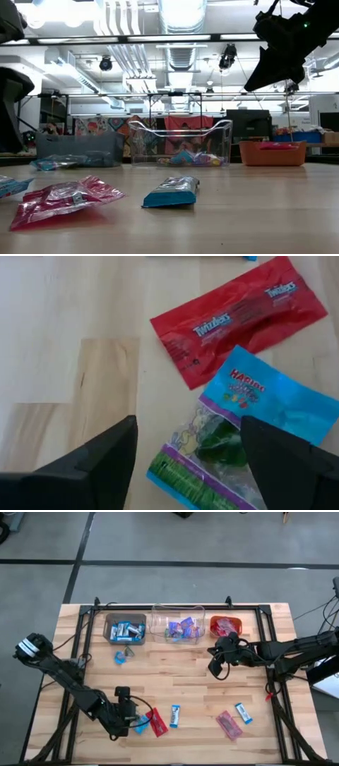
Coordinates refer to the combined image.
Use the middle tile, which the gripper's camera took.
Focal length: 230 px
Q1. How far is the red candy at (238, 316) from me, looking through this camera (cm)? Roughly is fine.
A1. Depth: 15cm.

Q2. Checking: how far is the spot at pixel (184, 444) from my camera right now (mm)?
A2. 133mm, roughly.

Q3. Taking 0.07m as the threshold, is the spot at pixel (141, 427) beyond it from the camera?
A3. Yes

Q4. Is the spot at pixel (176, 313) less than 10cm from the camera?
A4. No

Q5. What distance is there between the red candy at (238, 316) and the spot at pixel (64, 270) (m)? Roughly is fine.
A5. Just about 0.15m.

